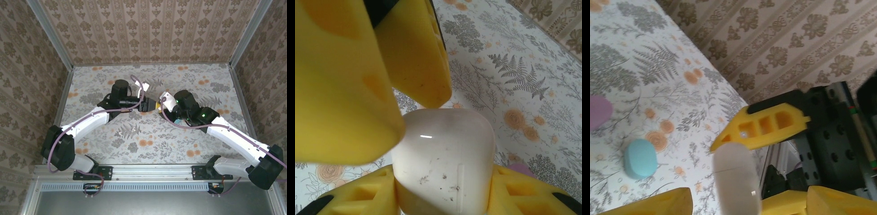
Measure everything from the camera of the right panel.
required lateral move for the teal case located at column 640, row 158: left
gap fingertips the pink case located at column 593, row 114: 27.8 centimeters
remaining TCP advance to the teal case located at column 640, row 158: 16.8 centimeters
